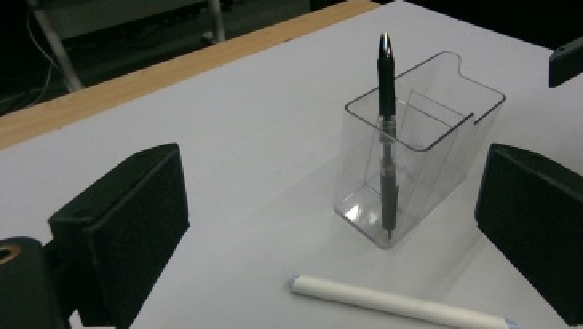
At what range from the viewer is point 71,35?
158.0 cm

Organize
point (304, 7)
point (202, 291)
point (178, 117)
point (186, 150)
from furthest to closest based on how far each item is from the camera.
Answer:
1. point (304, 7)
2. point (178, 117)
3. point (186, 150)
4. point (202, 291)

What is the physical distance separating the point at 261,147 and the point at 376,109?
5.68 inches

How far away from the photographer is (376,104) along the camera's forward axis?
246mm

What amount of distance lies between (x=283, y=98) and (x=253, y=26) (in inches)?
74.95

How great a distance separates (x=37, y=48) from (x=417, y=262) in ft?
6.185

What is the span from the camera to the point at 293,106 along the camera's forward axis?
0.410 metres

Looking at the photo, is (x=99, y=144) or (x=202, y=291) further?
(x=99, y=144)

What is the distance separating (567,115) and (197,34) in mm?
2085

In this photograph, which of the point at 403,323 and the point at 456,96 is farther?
the point at 456,96

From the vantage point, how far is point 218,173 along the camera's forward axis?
13.05 inches

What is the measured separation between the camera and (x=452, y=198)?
0.303 meters

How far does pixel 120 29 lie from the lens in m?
2.050

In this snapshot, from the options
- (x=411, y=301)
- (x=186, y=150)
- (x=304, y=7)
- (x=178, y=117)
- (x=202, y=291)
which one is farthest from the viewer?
(x=304, y=7)

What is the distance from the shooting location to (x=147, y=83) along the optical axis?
483 millimetres

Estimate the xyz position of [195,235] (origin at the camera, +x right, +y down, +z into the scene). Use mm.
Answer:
(-76, 57, 280)

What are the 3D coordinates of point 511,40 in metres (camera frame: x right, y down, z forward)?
(0.347, -0.195, 0.531)

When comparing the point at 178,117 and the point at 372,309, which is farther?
the point at 178,117

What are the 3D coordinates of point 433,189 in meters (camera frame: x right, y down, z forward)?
(0.106, 0.018, 0.253)

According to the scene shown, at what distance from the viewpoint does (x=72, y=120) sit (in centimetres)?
42.4

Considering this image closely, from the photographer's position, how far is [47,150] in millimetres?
358

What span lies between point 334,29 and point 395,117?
370mm

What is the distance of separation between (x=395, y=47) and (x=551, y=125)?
9.37 inches
